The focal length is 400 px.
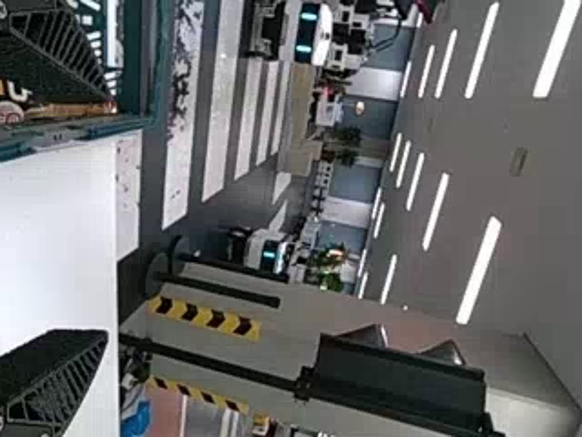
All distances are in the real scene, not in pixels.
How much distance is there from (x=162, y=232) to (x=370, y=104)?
13.489m

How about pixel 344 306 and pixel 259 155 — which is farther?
pixel 259 155

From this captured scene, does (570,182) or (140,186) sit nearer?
(140,186)

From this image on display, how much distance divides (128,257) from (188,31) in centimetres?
144.8

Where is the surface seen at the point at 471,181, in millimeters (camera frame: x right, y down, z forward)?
(2220, -463, 5067)

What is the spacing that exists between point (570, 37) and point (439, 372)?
3173mm

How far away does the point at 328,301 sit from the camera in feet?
10.174

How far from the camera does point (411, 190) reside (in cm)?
872.4

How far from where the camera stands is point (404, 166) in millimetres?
10532

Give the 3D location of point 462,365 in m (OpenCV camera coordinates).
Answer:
(0.744, 0.640, 1.784)

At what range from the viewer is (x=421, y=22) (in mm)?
13206

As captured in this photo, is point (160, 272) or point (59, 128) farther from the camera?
point (160, 272)

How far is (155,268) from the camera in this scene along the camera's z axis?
2.597 metres

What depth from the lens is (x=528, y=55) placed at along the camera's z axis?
4156mm

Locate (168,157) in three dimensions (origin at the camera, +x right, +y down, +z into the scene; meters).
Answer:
(-0.806, -0.400, 2.523)

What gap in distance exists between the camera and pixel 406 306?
7.030 meters

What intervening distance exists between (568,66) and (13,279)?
13.335 feet

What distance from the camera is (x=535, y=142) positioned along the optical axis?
3.612 metres

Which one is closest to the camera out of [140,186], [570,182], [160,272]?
[140,186]

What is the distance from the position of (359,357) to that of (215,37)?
2.412 metres

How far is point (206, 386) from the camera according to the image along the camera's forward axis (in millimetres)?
2774

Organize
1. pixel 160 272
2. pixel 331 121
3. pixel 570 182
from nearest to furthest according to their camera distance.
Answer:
pixel 160 272 < pixel 570 182 < pixel 331 121

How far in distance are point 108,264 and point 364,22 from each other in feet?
31.902
